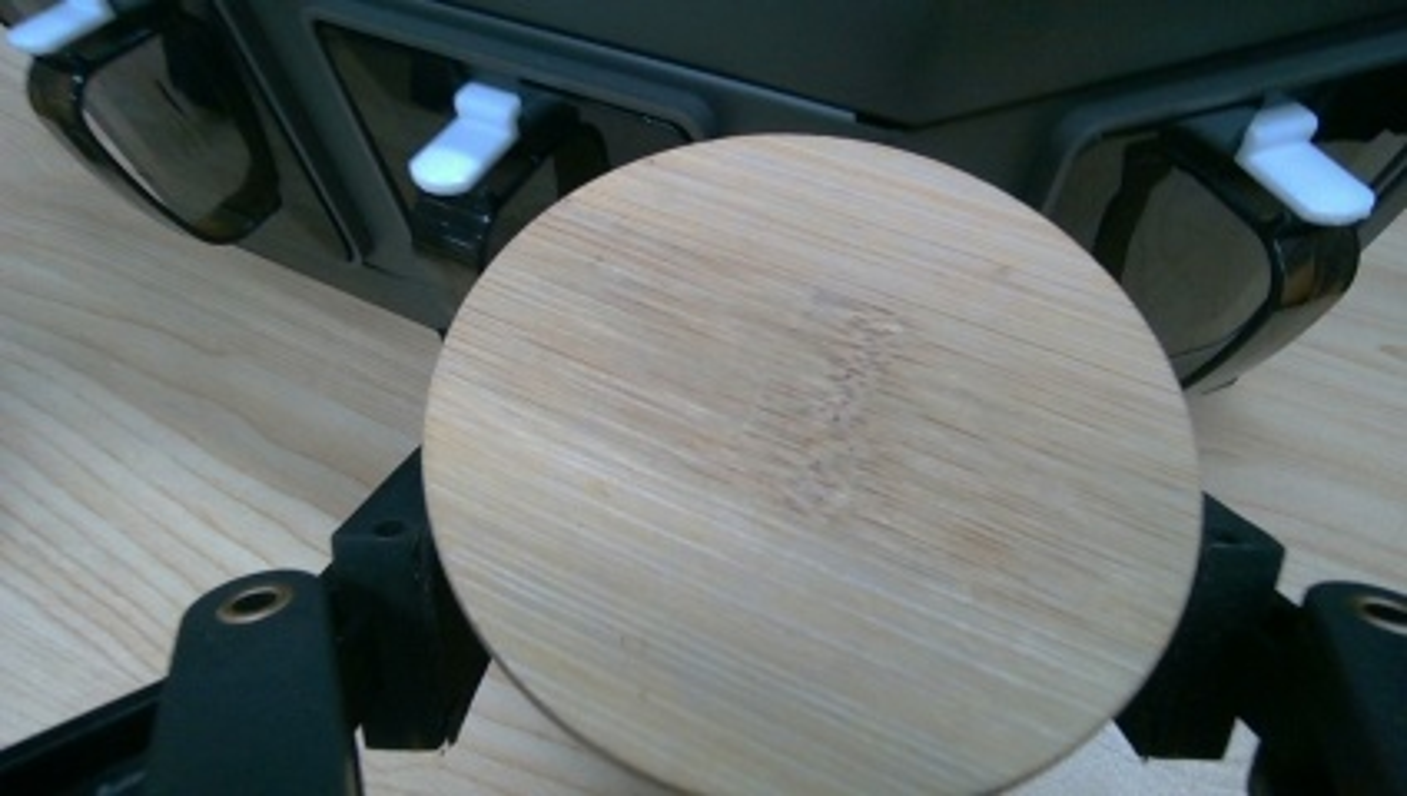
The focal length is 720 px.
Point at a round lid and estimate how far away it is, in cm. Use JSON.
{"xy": [814, 449], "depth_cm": 6.8}
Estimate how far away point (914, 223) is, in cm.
7.7
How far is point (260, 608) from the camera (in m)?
0.068
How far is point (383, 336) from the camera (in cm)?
23.7
